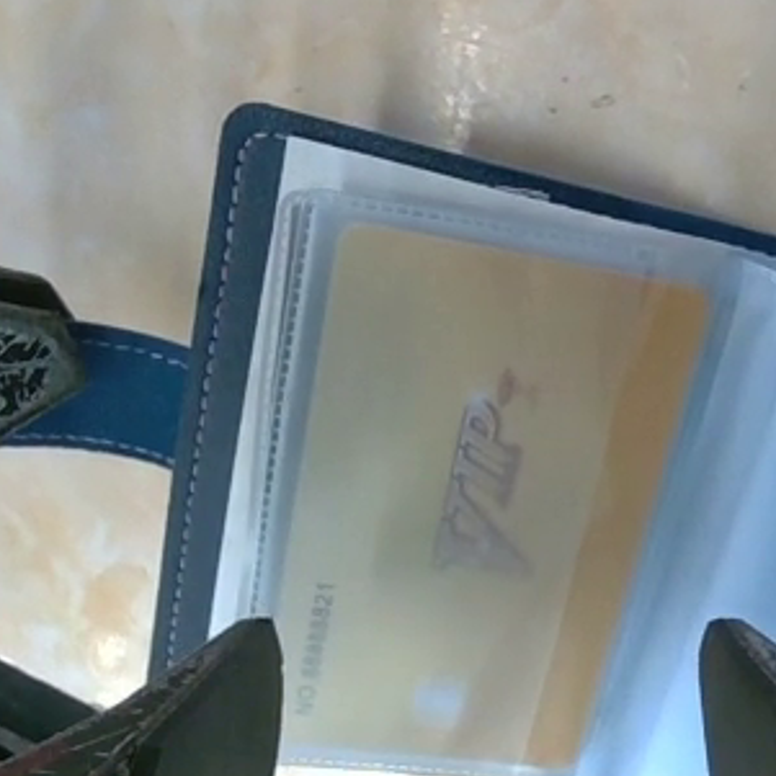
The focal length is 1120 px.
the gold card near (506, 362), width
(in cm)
5.4 cm.

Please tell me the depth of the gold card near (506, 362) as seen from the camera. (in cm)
16.5 cm.

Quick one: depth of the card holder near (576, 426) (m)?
0.169 m.

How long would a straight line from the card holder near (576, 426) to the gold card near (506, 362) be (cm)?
1.4 cm.

